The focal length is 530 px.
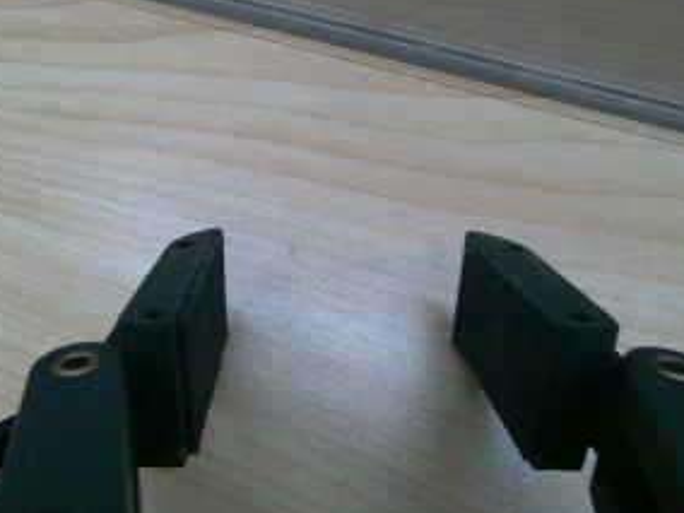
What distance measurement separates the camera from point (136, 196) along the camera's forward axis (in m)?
0.12

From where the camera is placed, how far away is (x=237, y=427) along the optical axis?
10.0 centimetres

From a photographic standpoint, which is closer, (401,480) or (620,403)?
(620,403)

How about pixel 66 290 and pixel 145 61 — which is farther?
pixel 145 61

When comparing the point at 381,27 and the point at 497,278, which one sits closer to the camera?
the point at 497,278

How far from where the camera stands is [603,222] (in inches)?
5.16

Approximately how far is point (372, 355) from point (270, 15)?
110mm

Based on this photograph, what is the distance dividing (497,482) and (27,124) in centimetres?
14.1

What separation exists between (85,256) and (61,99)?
5.2 cm

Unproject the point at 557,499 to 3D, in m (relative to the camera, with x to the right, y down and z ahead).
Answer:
(0.039, 0.045, 0.099)

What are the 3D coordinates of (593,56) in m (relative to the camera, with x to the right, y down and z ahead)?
(0.074, -0.059, 0.161)

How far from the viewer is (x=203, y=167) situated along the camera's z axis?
13.0 centimetres

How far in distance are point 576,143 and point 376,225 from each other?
6.1 cm

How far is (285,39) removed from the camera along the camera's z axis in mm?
155

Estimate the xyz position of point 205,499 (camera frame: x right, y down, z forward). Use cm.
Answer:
(-2.5, 4.4, 9.4)

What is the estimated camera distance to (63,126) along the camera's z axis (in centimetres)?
13.4

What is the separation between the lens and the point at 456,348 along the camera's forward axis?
0.11 metres

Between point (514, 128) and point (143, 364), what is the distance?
4.58 inches

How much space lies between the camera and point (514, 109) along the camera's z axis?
147 mm

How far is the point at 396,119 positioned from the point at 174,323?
9.6cm

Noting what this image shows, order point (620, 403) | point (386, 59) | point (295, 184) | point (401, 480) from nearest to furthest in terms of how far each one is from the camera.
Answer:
point (620, 403) → point (401, 480) → point (295, 184) → point (386, 59)

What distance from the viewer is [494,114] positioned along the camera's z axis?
146 mm

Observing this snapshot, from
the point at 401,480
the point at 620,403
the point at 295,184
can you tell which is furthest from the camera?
the point at 295,184
